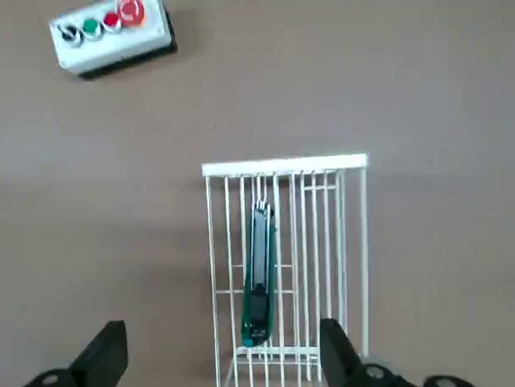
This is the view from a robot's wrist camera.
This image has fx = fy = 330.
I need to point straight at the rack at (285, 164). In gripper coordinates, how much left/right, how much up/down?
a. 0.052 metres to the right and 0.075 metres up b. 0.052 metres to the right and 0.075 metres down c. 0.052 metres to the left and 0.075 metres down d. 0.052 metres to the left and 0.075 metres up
a.
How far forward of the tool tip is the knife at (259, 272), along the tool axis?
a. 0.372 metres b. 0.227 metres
b.
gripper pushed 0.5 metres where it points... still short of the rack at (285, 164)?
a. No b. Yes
a.
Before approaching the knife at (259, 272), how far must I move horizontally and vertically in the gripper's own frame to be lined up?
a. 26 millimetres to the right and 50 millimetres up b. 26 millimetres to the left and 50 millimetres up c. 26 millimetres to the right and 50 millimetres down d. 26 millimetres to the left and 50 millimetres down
c.
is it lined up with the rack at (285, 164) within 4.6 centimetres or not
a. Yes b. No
b.
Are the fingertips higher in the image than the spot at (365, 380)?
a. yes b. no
a.
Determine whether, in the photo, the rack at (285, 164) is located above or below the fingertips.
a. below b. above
b.
